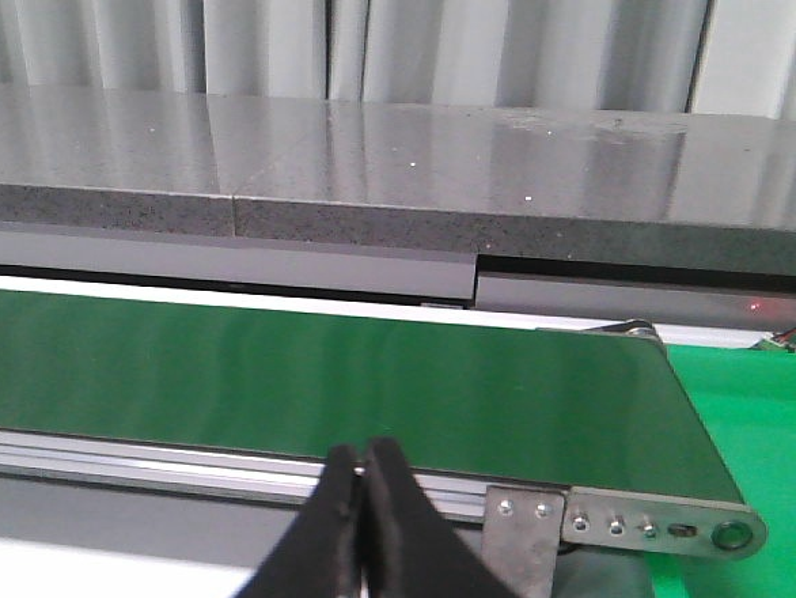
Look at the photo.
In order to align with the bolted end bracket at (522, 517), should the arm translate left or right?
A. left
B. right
B
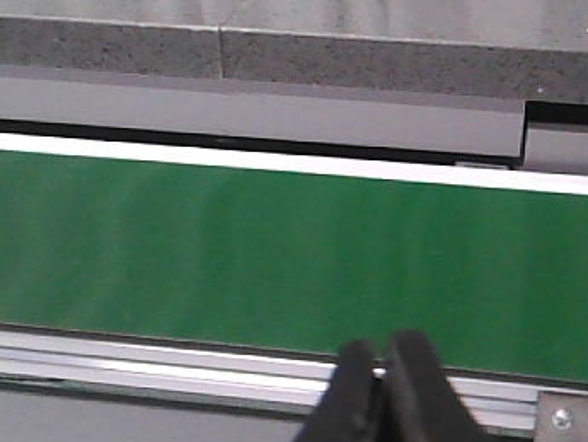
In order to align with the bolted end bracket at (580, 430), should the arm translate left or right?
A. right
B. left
A
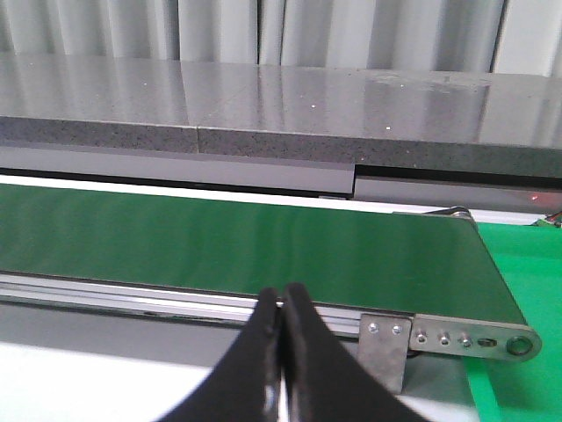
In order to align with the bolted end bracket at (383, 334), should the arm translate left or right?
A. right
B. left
A
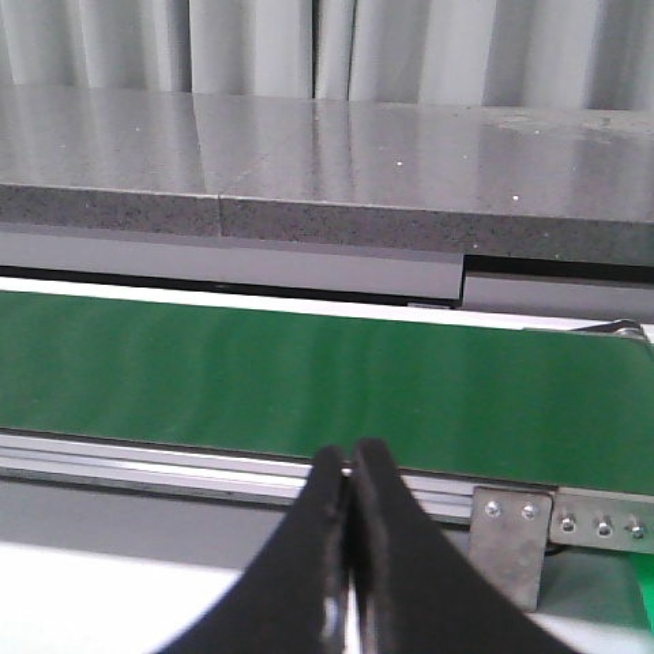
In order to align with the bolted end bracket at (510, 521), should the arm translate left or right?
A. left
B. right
B
